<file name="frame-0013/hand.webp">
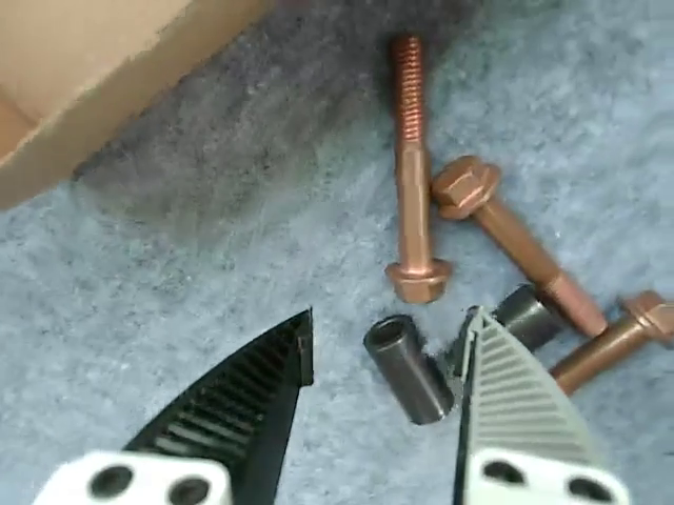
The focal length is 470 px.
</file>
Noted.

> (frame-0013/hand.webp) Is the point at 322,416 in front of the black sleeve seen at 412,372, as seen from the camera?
No
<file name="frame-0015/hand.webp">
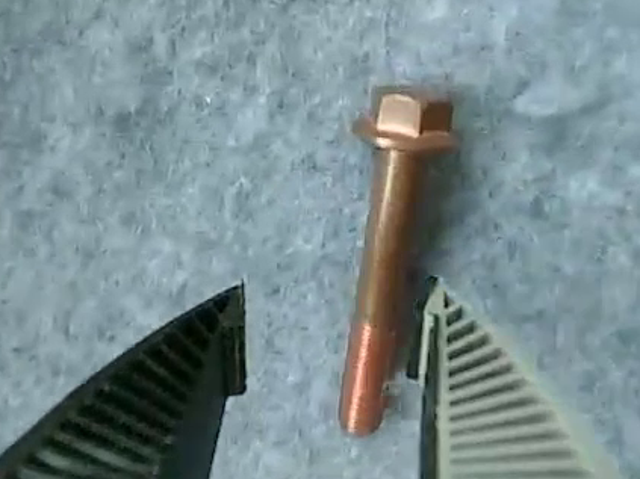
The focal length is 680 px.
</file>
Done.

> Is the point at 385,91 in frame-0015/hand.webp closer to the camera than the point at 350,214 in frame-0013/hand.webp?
Yes
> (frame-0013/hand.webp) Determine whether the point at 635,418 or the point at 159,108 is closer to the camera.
The point at 159,108
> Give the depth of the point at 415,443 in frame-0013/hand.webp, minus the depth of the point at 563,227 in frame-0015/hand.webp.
4.1 cm
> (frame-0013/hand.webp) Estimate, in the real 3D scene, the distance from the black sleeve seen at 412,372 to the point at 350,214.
5.3 cm
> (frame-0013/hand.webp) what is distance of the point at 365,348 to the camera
15.4 cm
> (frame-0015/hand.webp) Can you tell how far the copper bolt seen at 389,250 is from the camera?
13.3 cm
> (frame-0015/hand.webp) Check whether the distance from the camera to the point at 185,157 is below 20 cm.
Yes
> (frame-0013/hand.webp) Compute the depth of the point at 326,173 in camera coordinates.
14.3 cm
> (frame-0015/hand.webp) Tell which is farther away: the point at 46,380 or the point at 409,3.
The point at 46,380
